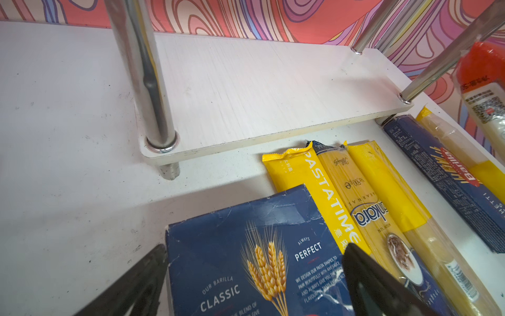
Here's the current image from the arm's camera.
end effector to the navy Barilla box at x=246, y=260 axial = 3.0 cm
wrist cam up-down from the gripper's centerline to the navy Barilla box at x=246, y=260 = 4.6 cm down
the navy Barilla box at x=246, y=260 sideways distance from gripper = 0.6 cm left
